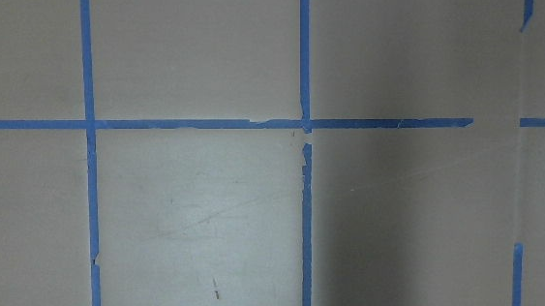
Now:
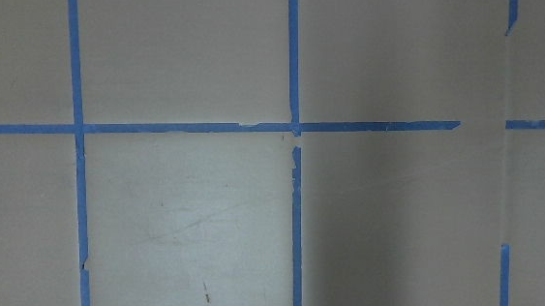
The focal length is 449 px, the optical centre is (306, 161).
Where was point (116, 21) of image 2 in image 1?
[127, 17]
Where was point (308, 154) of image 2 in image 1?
[318, 151]
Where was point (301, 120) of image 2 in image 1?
[312, 117]
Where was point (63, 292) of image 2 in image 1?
[74, 287]
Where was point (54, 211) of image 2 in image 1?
[66, 206]
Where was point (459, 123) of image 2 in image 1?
[472, 120]
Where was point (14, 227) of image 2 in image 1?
[26, 221]
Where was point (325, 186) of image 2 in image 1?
[336, 183]
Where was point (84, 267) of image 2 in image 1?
[95, 263]
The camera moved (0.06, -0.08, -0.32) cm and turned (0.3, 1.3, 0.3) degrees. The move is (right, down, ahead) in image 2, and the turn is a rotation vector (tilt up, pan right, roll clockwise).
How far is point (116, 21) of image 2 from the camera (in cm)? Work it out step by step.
Match in image 1: (127, 17)
Lens distortion: small
Without the rotation = (127, 17) rotated by (-0.3, -1.3, -0.3) degrees = (115, 19)
Shift in y = 19 - 21 = -2 px, too small to triangulate
Depth by eye ≈ 48.8 cm
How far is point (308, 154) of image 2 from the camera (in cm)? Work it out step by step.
Match in image 1: (318, 151)
Lens distortion: small
Without the rotation = (318, 151) rotated by (-0.3, -1.3, -0.3) degrees = (308, 153)
Shift in y = 153 - 154 = -1 px, too small to triangulate
Depth by eye ≈ 50.3 cm
